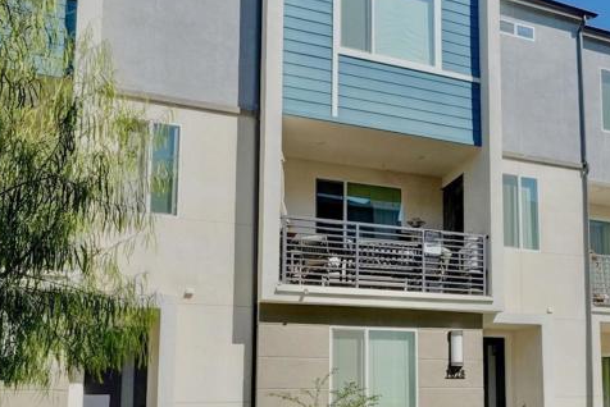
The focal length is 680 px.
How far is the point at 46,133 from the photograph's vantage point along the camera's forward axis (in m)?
4.09

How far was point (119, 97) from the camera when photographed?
4976 mm

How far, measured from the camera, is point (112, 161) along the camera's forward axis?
4.41 meters

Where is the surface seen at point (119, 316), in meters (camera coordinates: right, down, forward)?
(-1.11, 0.70, 4.29)

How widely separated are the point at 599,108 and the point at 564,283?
3945 mm

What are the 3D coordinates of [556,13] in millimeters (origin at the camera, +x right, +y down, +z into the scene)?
(5055, -3800, 13483)

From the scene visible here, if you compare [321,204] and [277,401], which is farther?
[321,204]

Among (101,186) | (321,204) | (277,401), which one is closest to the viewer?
(101,186)

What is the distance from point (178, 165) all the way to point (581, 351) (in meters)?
7.89

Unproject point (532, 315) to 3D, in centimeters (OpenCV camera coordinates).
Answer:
(418, 205, 1199)

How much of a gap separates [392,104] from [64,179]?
8121mm

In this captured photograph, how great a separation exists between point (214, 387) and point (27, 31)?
687 centimetres

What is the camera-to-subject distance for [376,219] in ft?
41.9

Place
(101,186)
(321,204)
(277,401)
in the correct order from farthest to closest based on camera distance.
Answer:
1. (321,204)
2. (277,401)
3. (101,186)

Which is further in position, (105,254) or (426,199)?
(426,199)

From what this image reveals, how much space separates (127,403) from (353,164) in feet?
18.5

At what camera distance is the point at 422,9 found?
39.5 feet

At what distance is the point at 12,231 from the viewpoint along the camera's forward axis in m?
3.58

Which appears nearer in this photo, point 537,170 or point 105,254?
point 105,254

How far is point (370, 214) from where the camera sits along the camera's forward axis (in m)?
12.7

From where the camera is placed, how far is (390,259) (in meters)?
11.0

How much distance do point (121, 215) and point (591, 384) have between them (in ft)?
34.4

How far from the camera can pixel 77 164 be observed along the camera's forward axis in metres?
4.07
